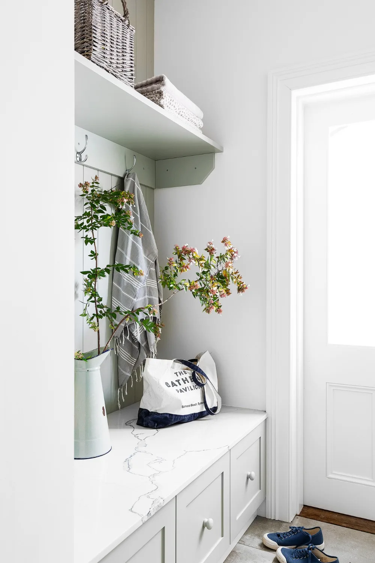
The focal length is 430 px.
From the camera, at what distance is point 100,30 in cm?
125

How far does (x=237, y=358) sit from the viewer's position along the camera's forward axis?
6.44ft

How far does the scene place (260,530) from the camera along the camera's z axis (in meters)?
1.78

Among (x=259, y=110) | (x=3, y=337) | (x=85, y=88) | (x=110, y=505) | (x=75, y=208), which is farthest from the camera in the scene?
(x=259, y=110)

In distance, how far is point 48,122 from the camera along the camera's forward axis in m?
0.70

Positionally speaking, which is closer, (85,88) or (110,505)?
(110,505)

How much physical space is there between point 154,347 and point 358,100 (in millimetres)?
1400

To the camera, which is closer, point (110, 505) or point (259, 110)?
point (110, 505)

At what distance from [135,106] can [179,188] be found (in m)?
0.67

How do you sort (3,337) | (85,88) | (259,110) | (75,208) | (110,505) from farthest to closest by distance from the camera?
(259,110)
(75,208)
(85,88)
(110,505)
(3,337)

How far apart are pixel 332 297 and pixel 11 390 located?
63.7 inches

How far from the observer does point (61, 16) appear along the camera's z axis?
0.72m

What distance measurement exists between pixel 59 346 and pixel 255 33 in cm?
178

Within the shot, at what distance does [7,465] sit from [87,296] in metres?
1.10

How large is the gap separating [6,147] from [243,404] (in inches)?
63.2

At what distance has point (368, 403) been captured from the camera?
1881 mm

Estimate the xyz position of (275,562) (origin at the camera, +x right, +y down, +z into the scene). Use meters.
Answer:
(0.32, 1.01, 1.55)

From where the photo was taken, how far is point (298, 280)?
192 centimetres

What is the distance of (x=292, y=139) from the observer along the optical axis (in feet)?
6.03

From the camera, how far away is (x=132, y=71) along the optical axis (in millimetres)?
1395

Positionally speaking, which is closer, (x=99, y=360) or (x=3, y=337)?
(x=3, y=337)

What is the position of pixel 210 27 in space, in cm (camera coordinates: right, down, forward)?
(11, -120, 203)

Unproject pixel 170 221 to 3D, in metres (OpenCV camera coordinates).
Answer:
(-0.09, -0.30, 2.13)
